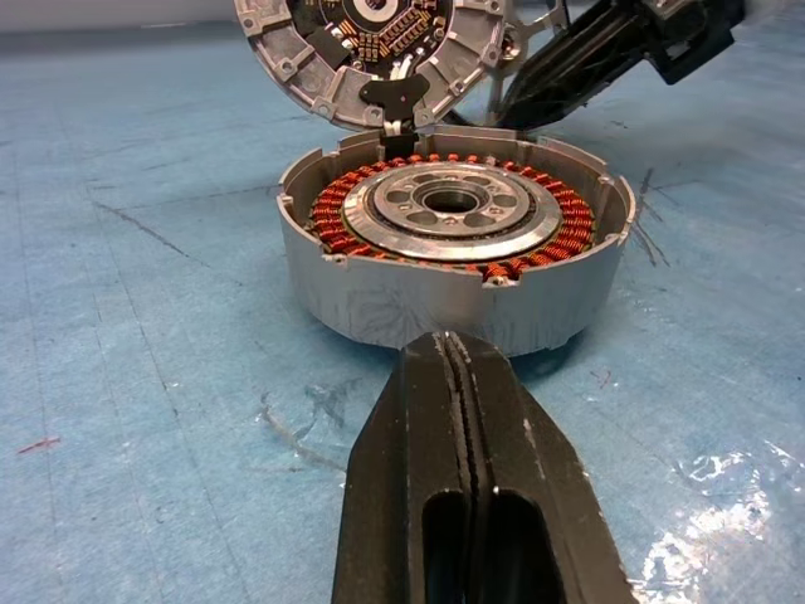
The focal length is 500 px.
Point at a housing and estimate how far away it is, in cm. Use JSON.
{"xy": [453, 239], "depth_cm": 13.0}
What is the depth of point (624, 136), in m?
0.271
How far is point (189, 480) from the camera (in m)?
0.103
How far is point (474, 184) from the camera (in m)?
0.149
